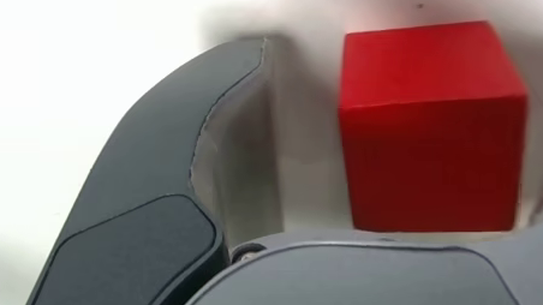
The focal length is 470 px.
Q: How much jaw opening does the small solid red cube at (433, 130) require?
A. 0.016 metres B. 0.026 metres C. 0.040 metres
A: C
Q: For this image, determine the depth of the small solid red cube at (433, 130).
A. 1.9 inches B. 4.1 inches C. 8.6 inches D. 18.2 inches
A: B
